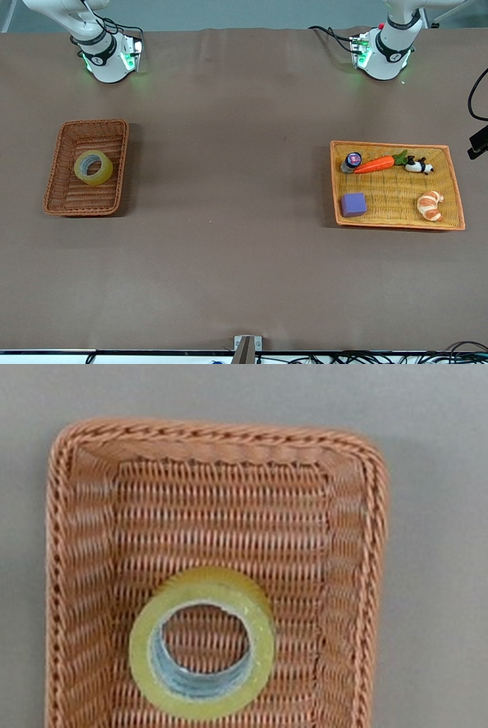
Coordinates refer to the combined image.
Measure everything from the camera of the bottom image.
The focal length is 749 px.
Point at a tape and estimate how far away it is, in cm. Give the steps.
Location: (147, 655)
Endpoints: (201, 566), (201, 721)
Apparent size = 721 - 566 = 155 px
Physical size ≈ 11.9 cm
Distance from the camera = focal length · physical size / apparent size = 749 · 11.9 / 155 = 57.5 cm
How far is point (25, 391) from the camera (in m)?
0.584
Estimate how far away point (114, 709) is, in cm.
62.0
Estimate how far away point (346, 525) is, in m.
0.579
